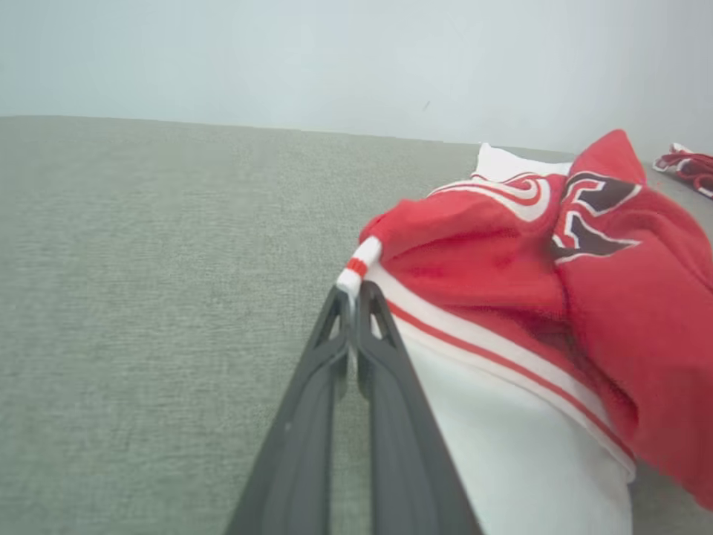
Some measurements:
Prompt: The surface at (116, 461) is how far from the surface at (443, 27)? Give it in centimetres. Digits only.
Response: 59.3

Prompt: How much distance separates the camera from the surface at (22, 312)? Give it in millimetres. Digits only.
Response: 154

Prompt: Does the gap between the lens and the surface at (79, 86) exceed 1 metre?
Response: no

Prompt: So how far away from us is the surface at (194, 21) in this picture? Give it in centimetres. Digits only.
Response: 44.5

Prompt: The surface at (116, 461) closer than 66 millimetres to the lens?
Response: no

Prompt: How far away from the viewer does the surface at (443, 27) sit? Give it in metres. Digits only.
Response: 0.503

